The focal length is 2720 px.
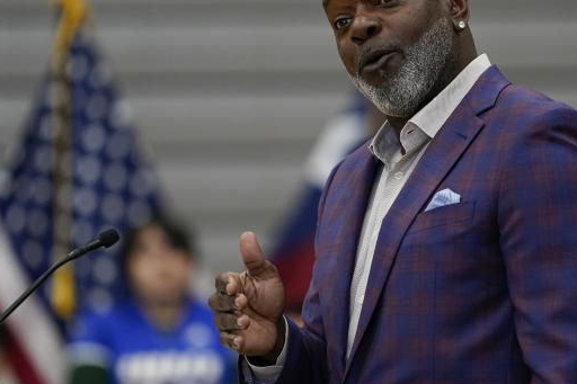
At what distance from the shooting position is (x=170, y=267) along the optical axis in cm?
1130

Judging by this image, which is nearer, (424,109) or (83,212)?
(424,109)

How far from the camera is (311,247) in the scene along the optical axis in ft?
41.4

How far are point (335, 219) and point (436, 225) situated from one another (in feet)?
1.84

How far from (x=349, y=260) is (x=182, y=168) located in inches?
480

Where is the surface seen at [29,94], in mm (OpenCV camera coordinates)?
(-1594, -604, 16842)

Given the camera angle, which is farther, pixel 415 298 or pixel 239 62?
pixel 239 62

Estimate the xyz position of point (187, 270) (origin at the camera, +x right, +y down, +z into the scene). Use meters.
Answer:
(-0.42, 0.33, 11.38)

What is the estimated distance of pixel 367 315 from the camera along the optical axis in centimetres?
411

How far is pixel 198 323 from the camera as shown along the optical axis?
11288 mm

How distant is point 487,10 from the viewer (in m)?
16.6

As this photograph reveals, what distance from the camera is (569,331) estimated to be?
378 cm

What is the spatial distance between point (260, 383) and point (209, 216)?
12.0 meters

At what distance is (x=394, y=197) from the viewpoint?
4360 millimetres

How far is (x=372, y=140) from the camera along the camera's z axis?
4.65 metres

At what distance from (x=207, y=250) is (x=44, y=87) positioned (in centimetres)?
306

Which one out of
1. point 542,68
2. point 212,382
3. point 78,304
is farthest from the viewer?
point 542,68

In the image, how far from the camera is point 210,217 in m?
16.5

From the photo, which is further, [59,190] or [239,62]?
[239,62]

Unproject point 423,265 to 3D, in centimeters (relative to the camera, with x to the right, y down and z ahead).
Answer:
(20, 11, 403)

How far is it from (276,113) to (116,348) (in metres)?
5.71

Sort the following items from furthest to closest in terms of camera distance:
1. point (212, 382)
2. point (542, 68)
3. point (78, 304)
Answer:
1. point (542, 68)
2. point (78, 304)
3. point (212, 382)

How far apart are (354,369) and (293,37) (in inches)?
493
